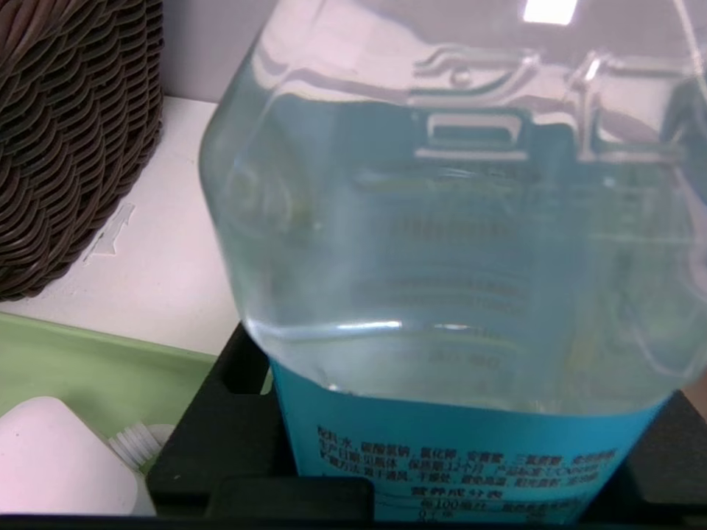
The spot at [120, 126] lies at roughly 212 mm from the camera.
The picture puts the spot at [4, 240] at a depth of 166 mm.
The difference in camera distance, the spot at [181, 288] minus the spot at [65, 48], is 48 mm.
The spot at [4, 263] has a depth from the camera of 175 mm.
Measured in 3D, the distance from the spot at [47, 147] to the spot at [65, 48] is 32 mm.
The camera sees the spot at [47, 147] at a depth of 163 mm.
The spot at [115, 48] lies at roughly 186 mm from the camera.
